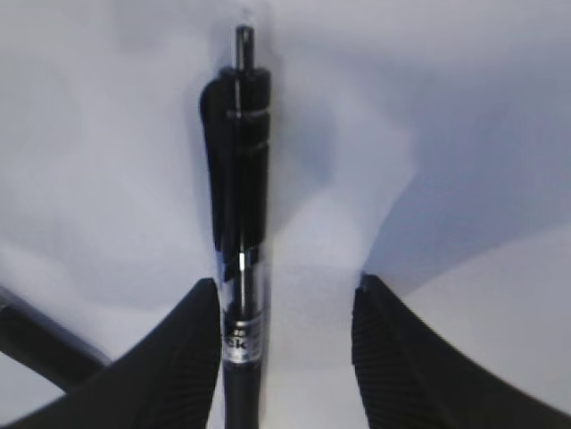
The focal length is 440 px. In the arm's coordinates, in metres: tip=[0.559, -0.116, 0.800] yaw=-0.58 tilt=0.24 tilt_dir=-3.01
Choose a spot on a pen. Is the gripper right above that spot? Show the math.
Pen: at (235, 100)
Going straight down, the gripper lands at: (285, 280)
Offset right in the picture ≈ -0.011 m
Offset up in the picture ≈ 0.054 m
Picture right, in the arm's axes = (cos(yaw), sin(yaw)) = (cos(-0.58), sin(-0.58)) = (0.836, -0.548)
Picture up, in the arm's axes = (-sin(yaw), cos(yaw)) = (0.548, 0.836)
Move = offset right × picture right + offset up × picture up = -0.011 × (0.836, -0.548) + 0.054 × (0.548, 0.836) = (0.020, 0.051) m
New position = tip + move = (0.559, -0.116) + (0.020, 0.051) = (0.579, -0.065) m
Distance to move = √(0.020² + 0.051²) = 0.055 m
Lined up (within 0.02 m)? 0.055 ≥ 0.02, so no
